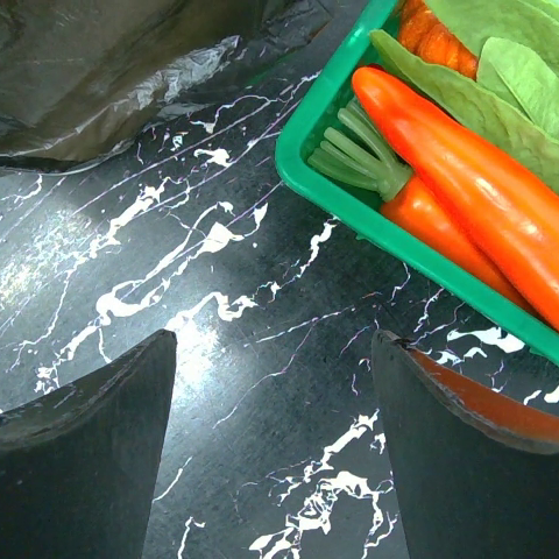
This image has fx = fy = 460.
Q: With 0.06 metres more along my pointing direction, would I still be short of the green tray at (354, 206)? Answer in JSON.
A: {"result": true}
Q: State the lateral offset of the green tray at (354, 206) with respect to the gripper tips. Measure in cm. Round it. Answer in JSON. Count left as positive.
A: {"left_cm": -4}
